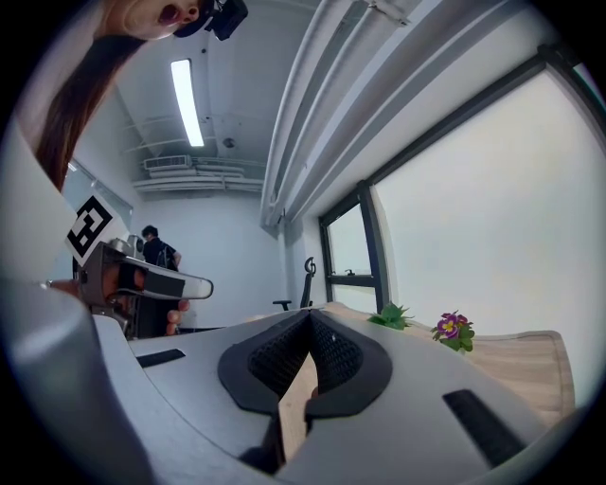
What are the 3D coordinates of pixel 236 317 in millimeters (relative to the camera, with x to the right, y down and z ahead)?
(-1256, 1363, 2228)

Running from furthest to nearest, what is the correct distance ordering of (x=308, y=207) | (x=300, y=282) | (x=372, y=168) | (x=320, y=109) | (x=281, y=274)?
(x=281, y=274)
(x=300, y=282)
(x=308, y=207)
(x=372, y=168)
(x=320, y=109)

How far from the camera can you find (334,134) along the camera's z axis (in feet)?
3.018

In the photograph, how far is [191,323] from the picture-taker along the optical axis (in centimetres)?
190.1

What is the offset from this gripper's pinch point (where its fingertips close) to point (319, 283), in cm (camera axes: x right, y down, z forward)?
(17.6, 50.3, 172.7)

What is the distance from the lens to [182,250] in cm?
212.9

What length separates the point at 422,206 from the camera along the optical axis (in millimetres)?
764

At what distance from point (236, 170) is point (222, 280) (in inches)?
80.12

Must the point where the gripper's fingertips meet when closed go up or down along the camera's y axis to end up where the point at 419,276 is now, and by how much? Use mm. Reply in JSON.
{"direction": "down", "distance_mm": 179}

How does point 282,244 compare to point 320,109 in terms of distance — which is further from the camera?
point 282,244

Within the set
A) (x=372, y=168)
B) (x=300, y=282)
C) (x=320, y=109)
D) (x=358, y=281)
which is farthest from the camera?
(x=300, y=282)

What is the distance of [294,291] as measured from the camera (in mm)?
2367

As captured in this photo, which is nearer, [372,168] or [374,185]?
[372,168]

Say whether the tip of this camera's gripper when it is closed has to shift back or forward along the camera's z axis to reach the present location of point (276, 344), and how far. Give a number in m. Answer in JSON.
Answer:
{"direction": "back", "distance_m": 0.032}

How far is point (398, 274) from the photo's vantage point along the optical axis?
96.8 centimetres

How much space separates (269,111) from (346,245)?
2.140 metres

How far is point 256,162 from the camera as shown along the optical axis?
2.450 meters

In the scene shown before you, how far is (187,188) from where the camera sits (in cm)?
214.8

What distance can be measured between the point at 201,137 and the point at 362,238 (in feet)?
7.662

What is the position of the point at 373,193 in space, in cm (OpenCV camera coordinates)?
(57.8, -41.3, 114.1)

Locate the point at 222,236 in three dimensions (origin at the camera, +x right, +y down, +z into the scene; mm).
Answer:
(-1562, -95, 2451)

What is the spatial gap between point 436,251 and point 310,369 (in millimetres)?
912

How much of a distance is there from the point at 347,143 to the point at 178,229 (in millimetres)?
3040

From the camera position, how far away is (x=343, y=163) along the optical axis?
3.372ft

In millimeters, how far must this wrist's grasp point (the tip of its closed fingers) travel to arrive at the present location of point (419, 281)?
1050

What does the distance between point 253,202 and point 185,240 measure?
1.515m

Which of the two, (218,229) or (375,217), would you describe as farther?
(218,229)
